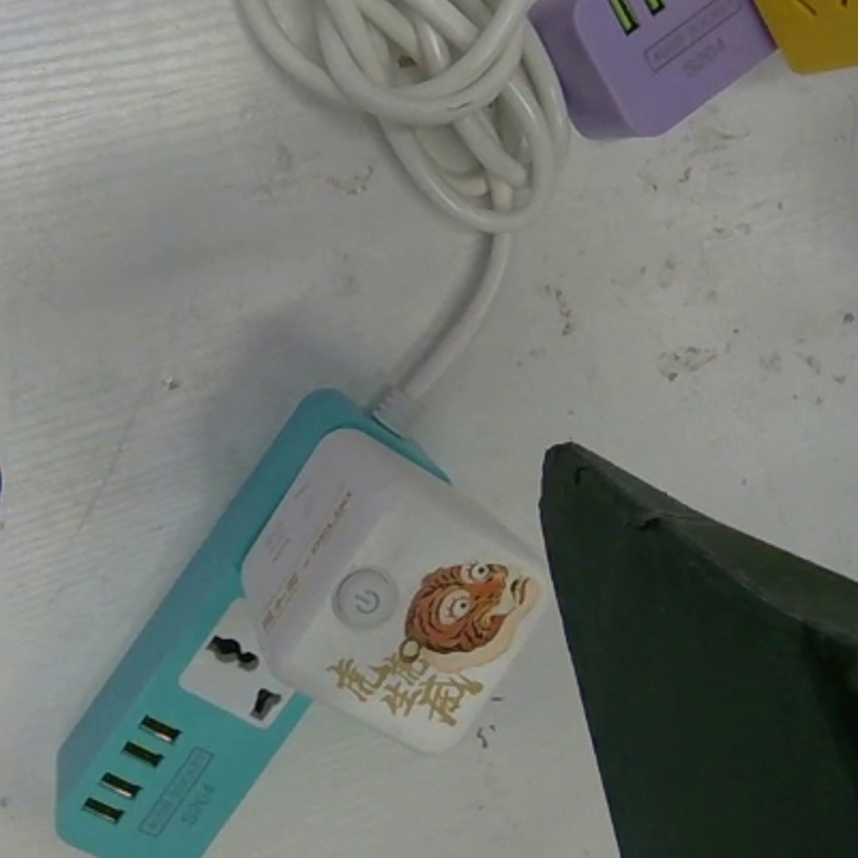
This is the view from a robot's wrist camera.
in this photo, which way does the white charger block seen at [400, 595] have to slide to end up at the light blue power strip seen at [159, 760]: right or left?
left

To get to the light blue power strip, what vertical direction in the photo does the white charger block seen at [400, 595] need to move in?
down

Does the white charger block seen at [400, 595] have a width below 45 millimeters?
no

